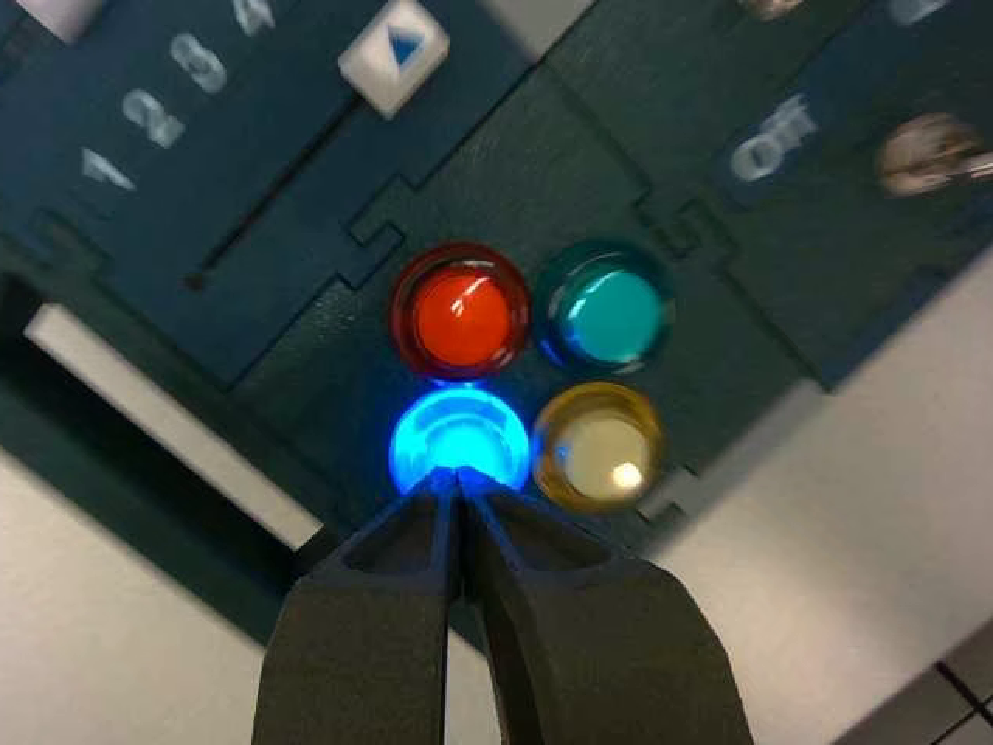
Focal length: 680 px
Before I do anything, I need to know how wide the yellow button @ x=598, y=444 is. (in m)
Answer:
0.028 metres.
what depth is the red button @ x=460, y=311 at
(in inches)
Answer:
5.7 inches.
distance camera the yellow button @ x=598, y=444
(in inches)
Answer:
6.1 inches.
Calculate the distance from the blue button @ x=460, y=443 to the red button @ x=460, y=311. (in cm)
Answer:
3.0 centimetres.
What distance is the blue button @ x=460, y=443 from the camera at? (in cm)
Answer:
15.2 centimetres.
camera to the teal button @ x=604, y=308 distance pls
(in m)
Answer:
0.146 metres.
